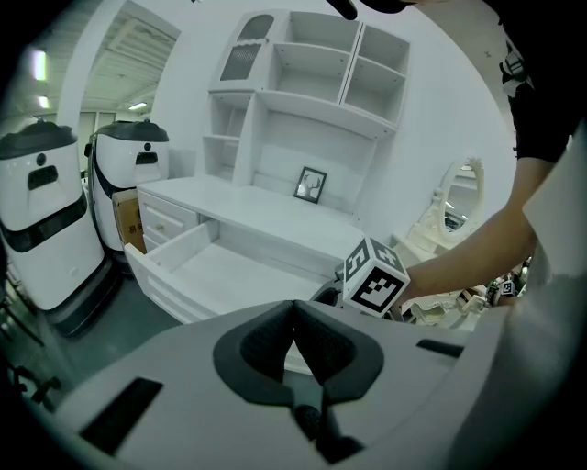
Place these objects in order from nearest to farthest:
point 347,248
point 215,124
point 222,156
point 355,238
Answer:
1. point 347,248
2. point 355,238
3. point 215,124
4. point 222,156

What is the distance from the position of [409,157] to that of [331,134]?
21.56 inches

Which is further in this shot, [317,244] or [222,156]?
[222,156]

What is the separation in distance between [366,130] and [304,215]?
605 mm

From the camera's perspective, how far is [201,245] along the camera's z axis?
391mm

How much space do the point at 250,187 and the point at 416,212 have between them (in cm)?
118.2

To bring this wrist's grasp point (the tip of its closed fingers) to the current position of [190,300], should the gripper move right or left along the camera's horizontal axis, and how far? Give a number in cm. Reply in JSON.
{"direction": "left", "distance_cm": 16.2}

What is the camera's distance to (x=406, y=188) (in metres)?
0.78

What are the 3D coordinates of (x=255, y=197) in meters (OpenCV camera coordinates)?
(-0.179, -0.167, 0.638)

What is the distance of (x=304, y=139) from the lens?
775 millimetres

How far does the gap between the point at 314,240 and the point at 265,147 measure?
2.488 feet

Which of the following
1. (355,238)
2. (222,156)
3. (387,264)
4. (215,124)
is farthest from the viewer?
(222,156)

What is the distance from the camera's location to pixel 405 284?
0.13 metres

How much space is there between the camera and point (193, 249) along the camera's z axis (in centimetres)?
35.9

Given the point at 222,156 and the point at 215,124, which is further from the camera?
the point at 222,156

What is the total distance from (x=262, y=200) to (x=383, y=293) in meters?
0.60

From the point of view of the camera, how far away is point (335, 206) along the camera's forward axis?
2.942 ft

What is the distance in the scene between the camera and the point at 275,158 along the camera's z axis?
0.84 metres

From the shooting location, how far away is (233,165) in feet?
2.90

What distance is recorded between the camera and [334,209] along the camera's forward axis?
0.90 m

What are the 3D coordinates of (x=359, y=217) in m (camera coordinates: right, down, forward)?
(0.374, -0.088, 0.730)

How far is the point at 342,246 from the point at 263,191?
1.950 feet

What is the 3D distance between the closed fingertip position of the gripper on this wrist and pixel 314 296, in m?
0.20

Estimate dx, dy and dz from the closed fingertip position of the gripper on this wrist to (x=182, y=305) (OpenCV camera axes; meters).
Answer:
(-0.197, 0.070, 0.074)

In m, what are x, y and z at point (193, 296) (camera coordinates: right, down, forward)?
(-0.148, 0.095, 0.168)

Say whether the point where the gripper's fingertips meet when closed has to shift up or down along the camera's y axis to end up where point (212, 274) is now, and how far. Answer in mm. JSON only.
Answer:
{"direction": "down", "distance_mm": 59}
